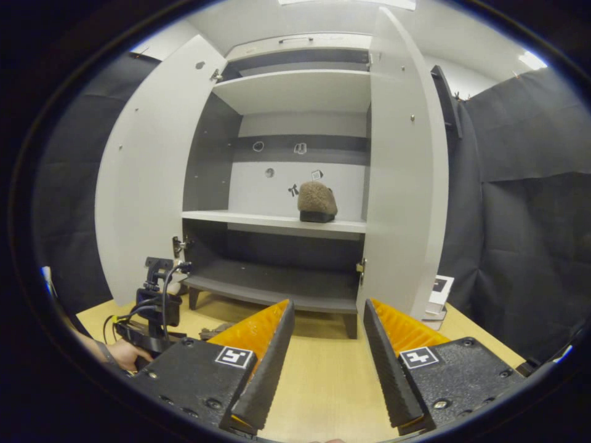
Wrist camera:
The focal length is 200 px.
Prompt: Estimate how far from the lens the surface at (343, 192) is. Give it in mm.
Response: Estimated at 640 millimetres.

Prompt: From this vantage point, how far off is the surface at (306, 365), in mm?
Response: About 298 millimetres from the camera.

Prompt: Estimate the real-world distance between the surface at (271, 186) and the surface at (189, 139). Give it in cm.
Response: approx 35.1 centimetres

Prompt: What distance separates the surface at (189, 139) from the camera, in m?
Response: 0.443 metres.

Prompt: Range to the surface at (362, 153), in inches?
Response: Its depth is about 24.0 inches.

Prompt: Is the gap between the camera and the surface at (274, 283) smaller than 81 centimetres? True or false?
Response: True.

